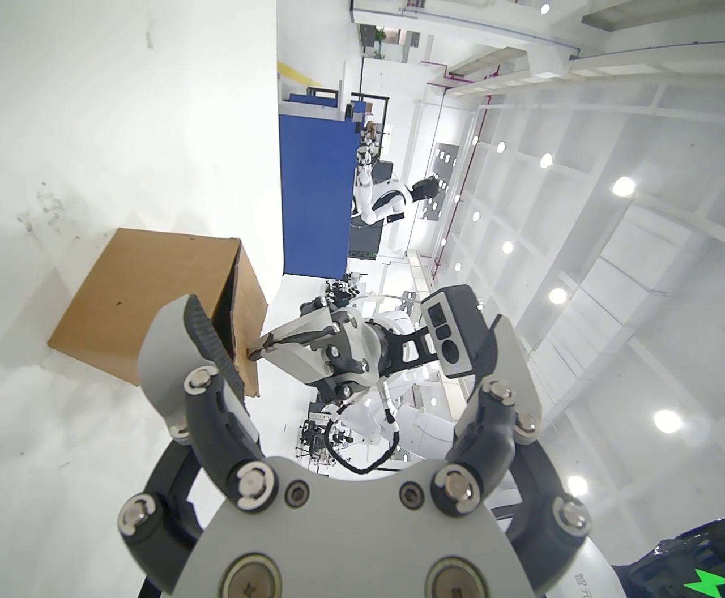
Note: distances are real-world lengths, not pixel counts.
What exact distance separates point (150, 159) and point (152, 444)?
0.749ft

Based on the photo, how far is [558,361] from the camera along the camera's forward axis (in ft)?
14.872

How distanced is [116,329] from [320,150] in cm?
92.1

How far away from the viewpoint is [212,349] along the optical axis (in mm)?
93

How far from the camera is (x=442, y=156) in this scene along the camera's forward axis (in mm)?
6649

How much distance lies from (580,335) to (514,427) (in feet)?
18.162

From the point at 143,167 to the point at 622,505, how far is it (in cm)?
547.8

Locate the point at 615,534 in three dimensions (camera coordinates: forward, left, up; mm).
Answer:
(3096, -3444, -3000)

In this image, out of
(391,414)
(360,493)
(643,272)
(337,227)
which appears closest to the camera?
(360,493)

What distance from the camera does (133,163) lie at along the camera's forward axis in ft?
0.555

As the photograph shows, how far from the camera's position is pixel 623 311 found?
12.079ft

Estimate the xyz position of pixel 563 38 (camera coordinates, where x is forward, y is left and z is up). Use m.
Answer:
(3.866, -3.389, 4.324)

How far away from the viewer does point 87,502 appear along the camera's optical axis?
15.7 cm

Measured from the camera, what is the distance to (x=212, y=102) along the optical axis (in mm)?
245

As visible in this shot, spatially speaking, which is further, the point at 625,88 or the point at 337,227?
the point at 625,88

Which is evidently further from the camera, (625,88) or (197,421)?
(625,88)

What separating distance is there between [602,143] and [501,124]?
8.722 feet

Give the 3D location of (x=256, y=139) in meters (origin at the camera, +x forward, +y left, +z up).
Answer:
(0.357, 0.130, 0.224)

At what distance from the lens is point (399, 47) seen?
559.4 cm

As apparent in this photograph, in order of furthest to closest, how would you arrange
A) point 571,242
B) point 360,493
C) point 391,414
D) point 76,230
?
point 571,242, point 391,414, point 76,230, point 360,493

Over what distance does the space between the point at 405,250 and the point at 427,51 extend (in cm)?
439.7

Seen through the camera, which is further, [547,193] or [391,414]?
[547,193]

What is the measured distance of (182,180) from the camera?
0.728ft
